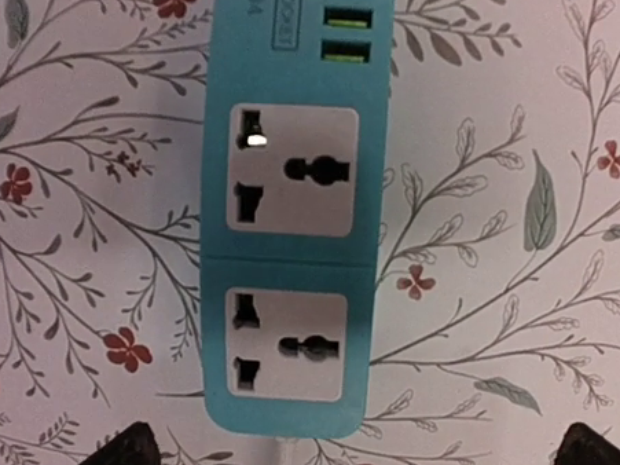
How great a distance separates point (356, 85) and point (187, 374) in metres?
0.118

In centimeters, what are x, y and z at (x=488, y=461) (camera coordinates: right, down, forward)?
(7.2, 9.6, 16.8)

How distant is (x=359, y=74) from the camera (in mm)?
116

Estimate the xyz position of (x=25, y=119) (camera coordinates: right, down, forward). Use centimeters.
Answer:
(-10.9, -4.1, 15.3)

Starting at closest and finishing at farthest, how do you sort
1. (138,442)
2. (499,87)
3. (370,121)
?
(138,442) < (370,121) < (499,87)

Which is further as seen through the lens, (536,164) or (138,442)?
(536,164)

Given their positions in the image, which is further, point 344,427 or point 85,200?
point 85,200

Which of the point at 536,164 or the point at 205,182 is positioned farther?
the point at 536,164

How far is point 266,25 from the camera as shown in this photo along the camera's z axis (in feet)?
0.376

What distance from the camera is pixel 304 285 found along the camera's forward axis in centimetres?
12.6

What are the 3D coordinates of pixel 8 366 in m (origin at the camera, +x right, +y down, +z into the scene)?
(-0.132, 0.058, 0.171)

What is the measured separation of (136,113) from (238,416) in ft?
0.341

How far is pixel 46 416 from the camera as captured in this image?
17.4 centimetres

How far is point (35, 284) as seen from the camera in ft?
0.535

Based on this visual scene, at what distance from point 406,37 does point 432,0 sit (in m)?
0.017

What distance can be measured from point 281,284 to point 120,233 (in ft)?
0.226

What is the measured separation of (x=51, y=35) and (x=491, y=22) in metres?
0.159

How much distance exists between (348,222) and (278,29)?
5.4 cm

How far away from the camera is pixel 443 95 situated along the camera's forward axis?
145mm

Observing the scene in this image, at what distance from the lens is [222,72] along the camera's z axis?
0.117 meters

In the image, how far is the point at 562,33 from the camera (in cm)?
13.9

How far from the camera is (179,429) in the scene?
0.559ft

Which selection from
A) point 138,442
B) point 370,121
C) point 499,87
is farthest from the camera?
point 499,87
